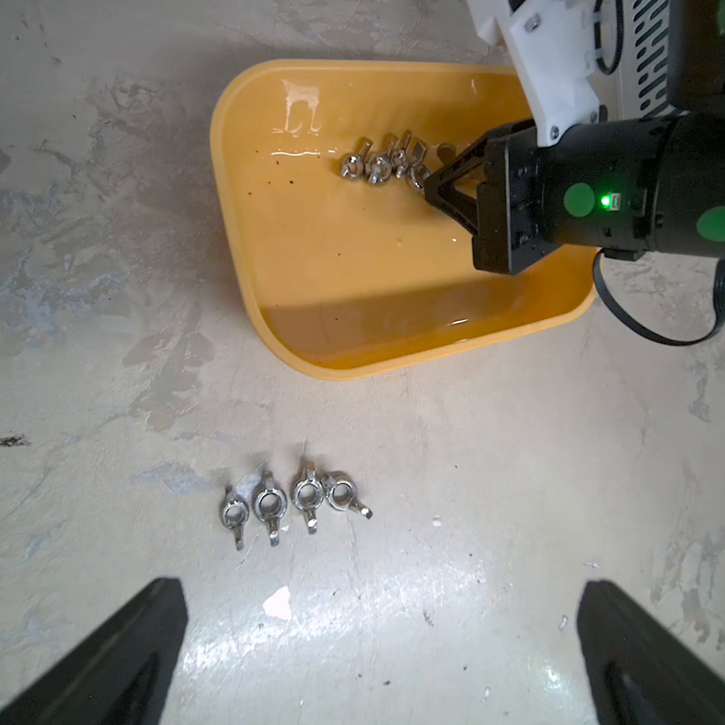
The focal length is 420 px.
- if the hand moves 0.1 meters straight ahead, does it still fall short of the yellow tub at [362, 287]
Answer in JSON.
- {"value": true}
- Alignment to the yellow tub at [362, 287], two components please: lateral and vertical. In metres, please. Roughly is fine. Answer in JSON. Count right and down as positive.
- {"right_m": -0.02, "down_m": 0.00}
